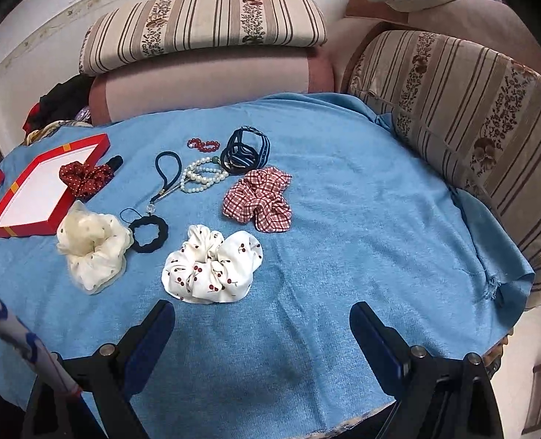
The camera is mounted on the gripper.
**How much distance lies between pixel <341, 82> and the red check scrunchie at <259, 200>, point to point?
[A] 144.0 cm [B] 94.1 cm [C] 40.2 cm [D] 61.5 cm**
D

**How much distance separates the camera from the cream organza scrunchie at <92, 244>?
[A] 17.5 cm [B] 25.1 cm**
A

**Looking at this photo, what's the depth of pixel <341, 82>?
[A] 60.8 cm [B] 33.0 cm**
A

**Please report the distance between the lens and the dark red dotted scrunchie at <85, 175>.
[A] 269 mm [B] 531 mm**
A

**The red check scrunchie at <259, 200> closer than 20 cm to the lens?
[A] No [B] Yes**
A

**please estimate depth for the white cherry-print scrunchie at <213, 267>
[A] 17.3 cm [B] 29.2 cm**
A

